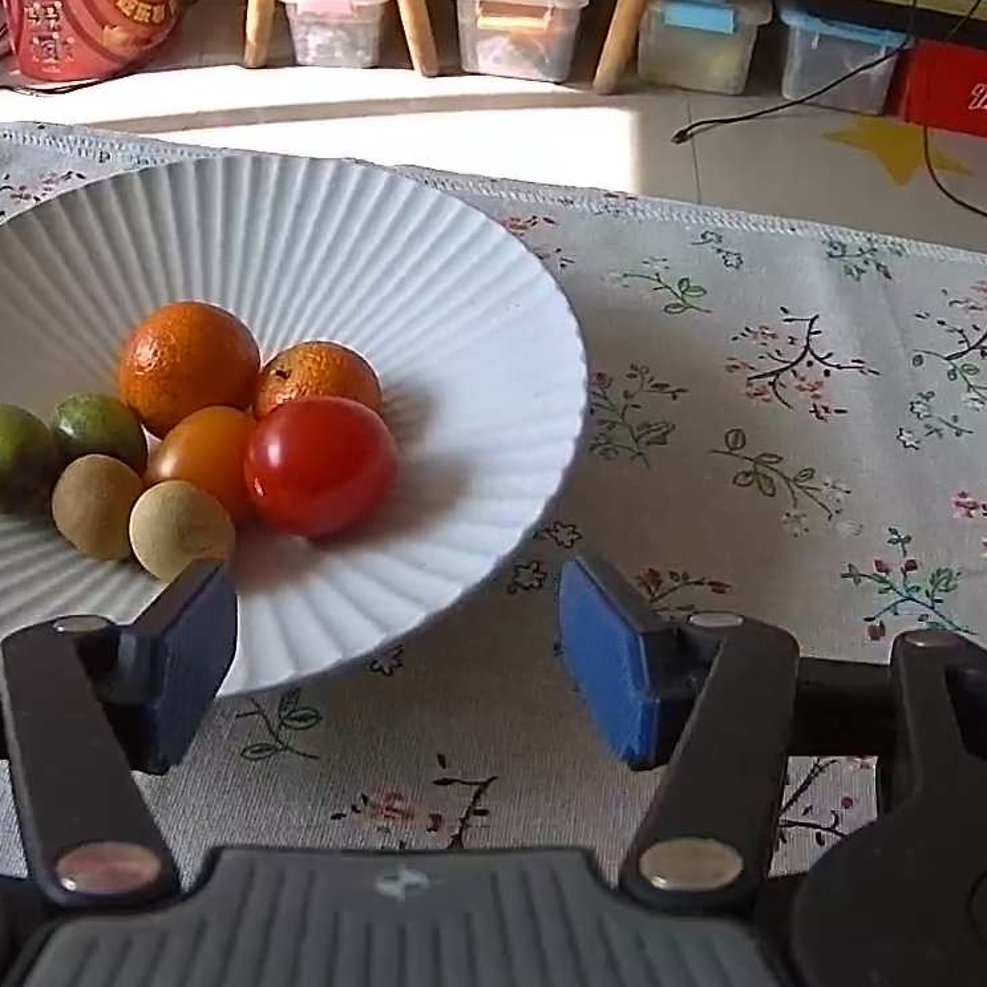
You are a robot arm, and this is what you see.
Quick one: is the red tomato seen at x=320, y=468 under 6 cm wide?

yes

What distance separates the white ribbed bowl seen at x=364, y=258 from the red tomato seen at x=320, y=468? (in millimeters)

Just about 105 mm.

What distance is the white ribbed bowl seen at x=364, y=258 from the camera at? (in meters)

Approximately 0.319 m.

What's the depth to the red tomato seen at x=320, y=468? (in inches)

Approximately 9.1 in.

